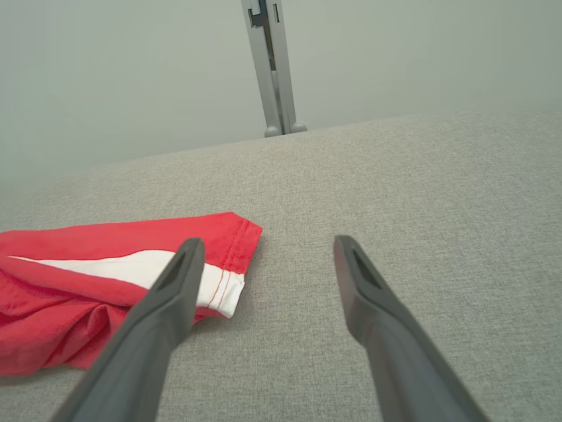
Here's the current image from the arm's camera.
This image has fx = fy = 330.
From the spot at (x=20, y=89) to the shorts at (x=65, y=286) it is 34.6 in.
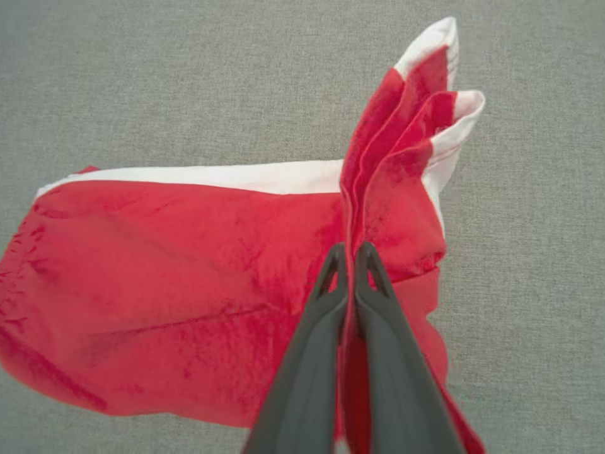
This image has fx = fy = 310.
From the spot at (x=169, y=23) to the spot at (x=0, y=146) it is 6.2 in.
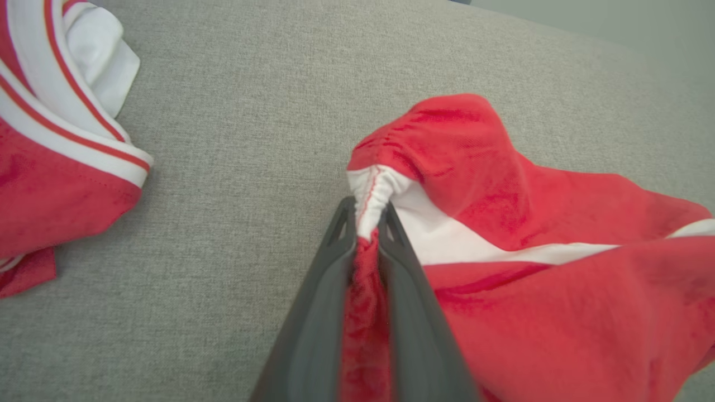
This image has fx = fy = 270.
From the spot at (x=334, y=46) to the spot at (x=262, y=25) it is 2.3 in.
